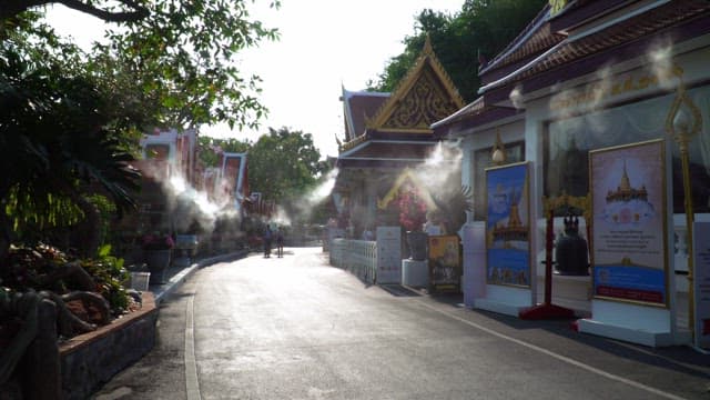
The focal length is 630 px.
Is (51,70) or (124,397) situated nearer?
(124,397)

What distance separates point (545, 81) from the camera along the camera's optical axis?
1222 centimetres

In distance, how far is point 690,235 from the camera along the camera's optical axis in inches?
316

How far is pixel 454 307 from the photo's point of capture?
12.0 meters

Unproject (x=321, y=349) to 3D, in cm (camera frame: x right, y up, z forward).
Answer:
(-42, -184, 770)

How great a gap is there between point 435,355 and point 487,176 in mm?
5482

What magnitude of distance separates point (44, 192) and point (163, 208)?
62.9 ft

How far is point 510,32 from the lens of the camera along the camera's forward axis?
36.6 metres

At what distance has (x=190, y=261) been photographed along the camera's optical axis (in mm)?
25969

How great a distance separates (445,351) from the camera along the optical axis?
7.55 meters

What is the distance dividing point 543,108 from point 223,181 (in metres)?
42.6

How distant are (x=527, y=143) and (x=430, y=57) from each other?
15.8 meters

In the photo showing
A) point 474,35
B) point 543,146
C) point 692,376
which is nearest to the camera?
point 692,376

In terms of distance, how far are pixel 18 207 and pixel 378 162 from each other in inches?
920

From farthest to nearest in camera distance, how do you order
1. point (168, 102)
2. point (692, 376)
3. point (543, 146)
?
point (543, 146) > point (168, 102) > point (692, 376)

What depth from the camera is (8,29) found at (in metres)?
9.38

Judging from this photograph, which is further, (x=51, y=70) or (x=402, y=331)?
(x=402, y=331)

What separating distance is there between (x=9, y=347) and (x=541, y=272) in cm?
1139

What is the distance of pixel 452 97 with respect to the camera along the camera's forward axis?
98.8 ft

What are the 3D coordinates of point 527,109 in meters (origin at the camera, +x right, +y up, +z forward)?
(4.16, 2.18, 15.06)

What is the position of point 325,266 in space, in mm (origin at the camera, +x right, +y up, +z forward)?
(-1250, -2807, 26594)

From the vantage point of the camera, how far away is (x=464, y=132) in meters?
18.1

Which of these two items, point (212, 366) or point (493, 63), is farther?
point (493, 63)
